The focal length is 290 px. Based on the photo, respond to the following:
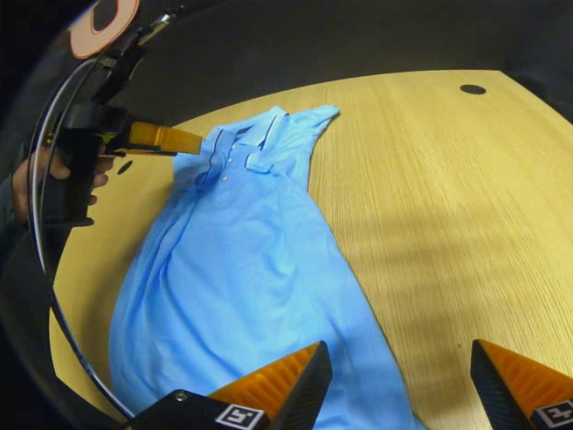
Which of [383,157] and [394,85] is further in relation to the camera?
[394,85]

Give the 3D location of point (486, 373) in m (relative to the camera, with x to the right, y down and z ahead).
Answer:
(0.082, 0.084, 0.083)

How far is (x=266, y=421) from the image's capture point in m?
0.072

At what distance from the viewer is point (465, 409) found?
0.400 ft

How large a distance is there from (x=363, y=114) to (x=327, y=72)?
22.3 cm

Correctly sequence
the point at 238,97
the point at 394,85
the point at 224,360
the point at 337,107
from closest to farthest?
the point at 224,360
the point at 337,107
the point at 394,85
the point at 238,97

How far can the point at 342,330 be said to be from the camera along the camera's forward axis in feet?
0.646

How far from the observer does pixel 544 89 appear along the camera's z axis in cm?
38.6

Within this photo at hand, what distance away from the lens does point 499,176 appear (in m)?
0.248

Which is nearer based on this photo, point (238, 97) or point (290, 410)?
point (290, 410)

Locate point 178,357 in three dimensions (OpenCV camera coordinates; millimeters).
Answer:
(-123, 149, 233)

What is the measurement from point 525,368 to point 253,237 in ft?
0.890

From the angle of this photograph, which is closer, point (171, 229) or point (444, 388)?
point (444, 388)

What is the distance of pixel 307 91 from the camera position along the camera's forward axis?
568mm

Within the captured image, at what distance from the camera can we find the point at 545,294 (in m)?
0.147

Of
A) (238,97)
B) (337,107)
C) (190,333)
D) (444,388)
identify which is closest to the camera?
(444,388)

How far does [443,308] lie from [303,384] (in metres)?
0.143

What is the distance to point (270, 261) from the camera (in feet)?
0.897

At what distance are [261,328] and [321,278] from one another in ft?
0.242

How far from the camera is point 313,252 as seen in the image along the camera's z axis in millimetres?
257

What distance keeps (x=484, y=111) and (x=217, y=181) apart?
0.438 metres

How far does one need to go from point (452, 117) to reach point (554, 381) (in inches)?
16.67

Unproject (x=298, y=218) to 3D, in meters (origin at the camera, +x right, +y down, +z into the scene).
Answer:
(0.012, 0.004, 0.291)
